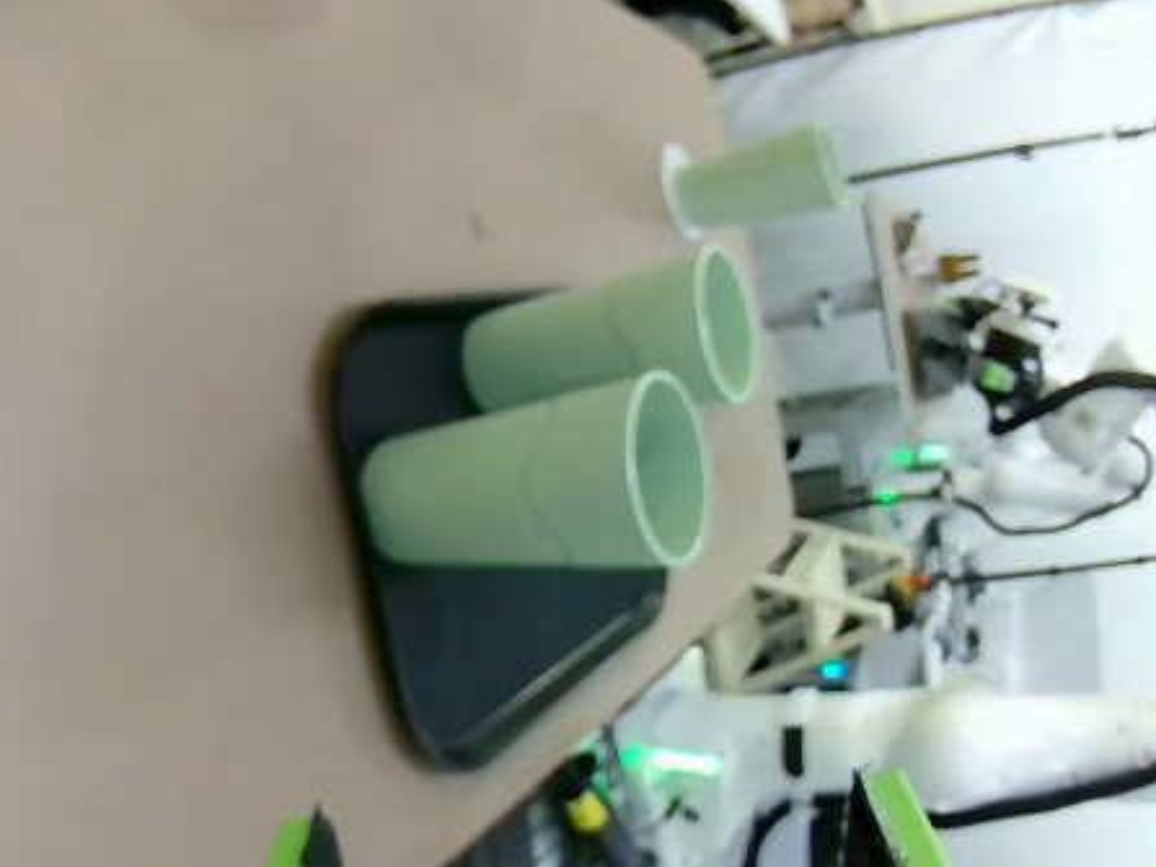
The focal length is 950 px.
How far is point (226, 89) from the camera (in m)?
0.42
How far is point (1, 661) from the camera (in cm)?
30.3
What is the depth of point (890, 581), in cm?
228.1
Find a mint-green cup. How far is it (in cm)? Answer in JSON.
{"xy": [578, 480], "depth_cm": 39.4}
